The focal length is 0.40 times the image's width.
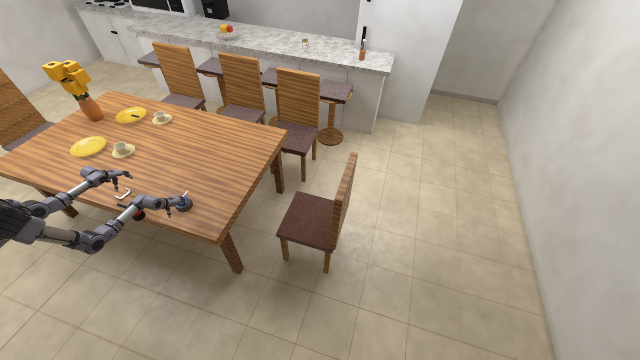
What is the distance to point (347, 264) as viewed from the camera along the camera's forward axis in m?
2.449

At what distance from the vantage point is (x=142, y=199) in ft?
4.745

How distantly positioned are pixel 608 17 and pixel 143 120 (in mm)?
4252

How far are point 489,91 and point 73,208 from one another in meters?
5.552

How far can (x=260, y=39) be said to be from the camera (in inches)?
136.54

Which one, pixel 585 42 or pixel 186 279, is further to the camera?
pixel 585 42

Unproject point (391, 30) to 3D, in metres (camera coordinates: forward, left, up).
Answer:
(3.126, -0.829, 1.733)

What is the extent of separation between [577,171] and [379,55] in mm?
2263

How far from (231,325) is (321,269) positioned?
83.6cm

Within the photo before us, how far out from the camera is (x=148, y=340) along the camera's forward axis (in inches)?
78.90

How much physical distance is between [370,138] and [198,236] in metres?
2.590

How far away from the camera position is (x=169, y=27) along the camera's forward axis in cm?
364.3

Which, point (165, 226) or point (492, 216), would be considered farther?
point (492, 216)

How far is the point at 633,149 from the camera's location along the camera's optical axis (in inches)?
71.47

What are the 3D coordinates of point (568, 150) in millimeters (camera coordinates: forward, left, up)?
(2431, -2241, 266)

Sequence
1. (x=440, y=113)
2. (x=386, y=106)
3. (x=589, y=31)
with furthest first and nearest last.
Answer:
(x=440, y=113)
(x=386, y=106)
(x=589, y=31)

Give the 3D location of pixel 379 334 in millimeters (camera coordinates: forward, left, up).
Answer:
(2078, -459, -1191)

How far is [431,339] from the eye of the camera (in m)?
2.066

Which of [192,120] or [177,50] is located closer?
[192,120]

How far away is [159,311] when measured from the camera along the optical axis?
7.017 ft

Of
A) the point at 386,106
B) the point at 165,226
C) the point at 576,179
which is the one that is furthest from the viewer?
the point at 386,106

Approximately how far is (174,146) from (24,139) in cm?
181.6

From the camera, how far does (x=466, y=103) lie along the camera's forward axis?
170.37 inches
